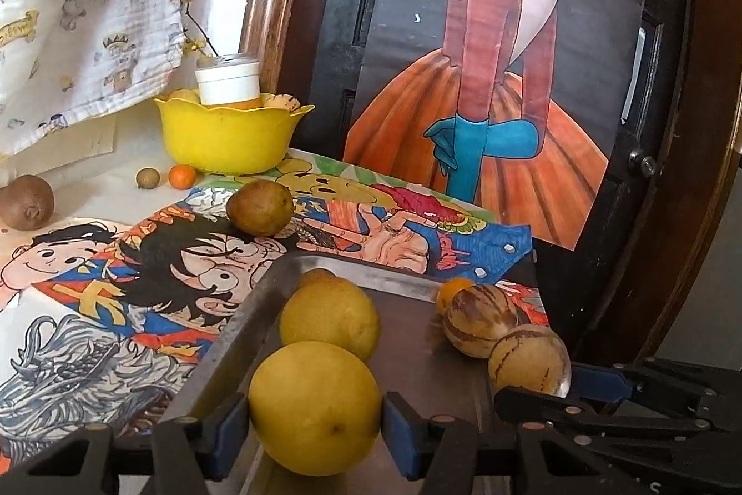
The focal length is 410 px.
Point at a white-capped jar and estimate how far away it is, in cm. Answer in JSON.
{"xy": [226, 80], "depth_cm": 45.1}
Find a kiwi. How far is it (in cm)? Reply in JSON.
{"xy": [28, 200], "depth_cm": 29.3}
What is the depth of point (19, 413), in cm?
15.6
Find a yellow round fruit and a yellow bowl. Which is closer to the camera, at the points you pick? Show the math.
Yellow round fruit: pixel (315, 401), depth ≈ 13.3 cm
Yellow bowl: pixel (222, 140), depth ≈ 46.3 cm
Comparison: 13.3 < 46.3
Closer: yellow round fruit
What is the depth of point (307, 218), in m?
0.411
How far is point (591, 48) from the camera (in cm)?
61.7
